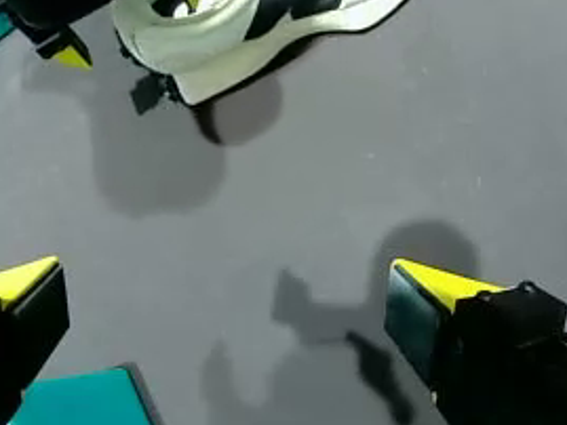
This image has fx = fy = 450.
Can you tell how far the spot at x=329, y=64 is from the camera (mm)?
Roughly 338 millimeters from the viewpoint.

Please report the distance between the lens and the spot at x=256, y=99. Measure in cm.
Estimated at 34.6 centimeters.

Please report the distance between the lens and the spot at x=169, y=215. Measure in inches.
Close to 13.5 inches.

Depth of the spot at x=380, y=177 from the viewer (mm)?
The depth is 316 millimeters.

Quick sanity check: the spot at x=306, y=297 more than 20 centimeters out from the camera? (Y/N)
Y

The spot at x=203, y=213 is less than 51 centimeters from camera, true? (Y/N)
Y

